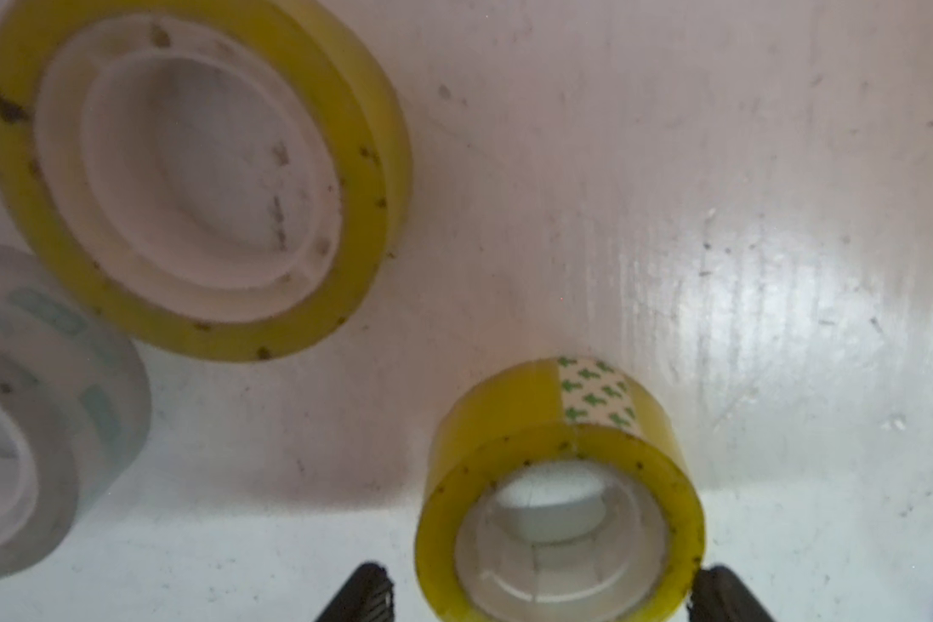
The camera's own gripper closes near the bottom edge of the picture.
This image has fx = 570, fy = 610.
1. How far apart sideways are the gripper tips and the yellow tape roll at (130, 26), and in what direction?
45 millimeters to the left
